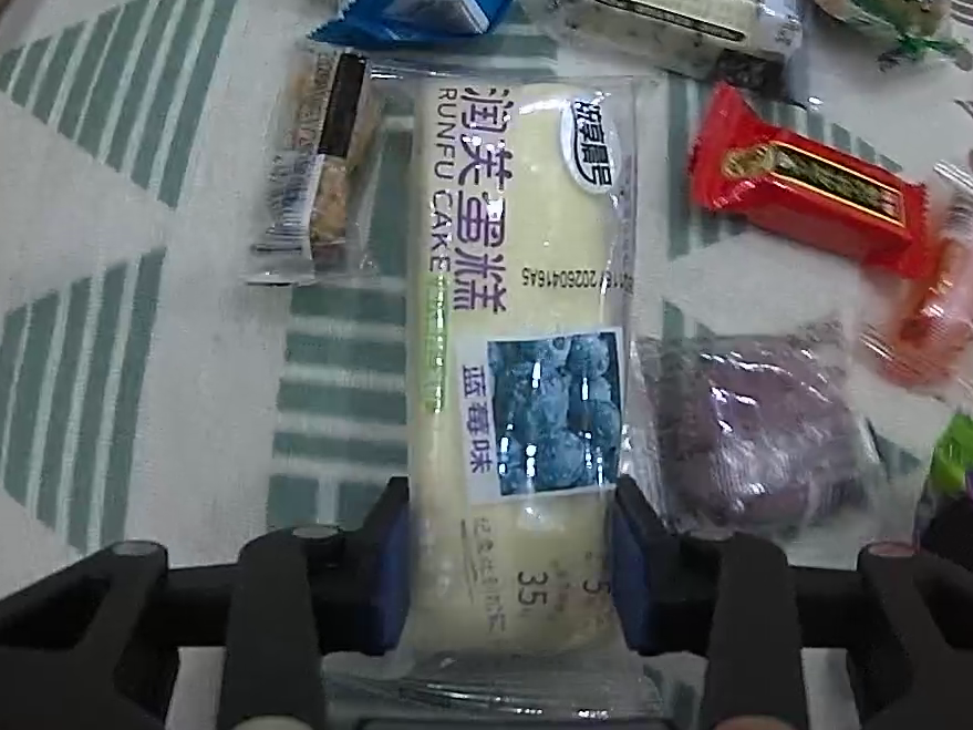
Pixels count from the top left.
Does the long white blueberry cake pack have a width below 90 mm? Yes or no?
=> Yes
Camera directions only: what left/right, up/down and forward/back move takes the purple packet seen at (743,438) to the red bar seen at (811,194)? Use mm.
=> Right: 23 mm; up: 53 mm; forward: 22 mm
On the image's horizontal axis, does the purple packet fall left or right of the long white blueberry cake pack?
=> Right
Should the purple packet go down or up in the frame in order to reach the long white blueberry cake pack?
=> Up
